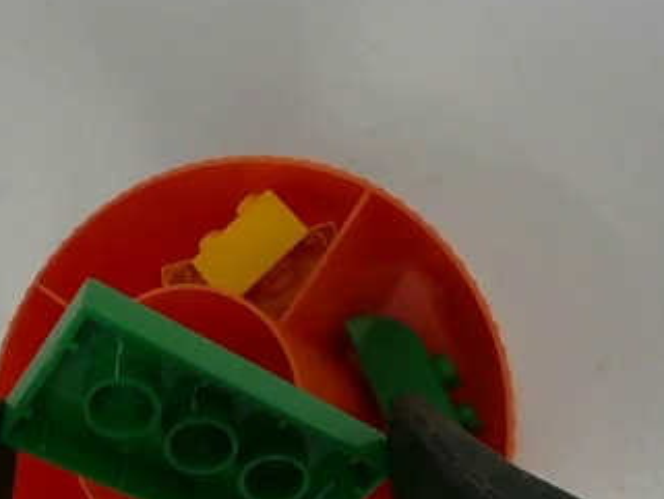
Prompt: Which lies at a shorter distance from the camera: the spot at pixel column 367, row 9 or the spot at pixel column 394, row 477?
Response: Closer: the spot at pixel column 394, row 477

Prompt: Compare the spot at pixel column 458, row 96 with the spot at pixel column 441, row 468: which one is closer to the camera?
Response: The spot at pixel column 441, row 468 is the nearer one.

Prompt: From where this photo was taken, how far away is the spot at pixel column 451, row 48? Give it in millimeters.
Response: Estimated at 327 mm.

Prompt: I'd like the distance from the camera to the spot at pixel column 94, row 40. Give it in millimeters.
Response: The spot at pixel column 94, row 40 sits about 376 mm away.

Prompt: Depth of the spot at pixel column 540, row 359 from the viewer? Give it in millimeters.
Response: Roughly 287 mm from the viewpoint.

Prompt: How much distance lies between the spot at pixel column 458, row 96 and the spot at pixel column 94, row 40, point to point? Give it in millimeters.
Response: Looks like 171 mm.

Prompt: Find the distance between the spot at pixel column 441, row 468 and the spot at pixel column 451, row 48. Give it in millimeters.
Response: About 246 mm, straight-line.

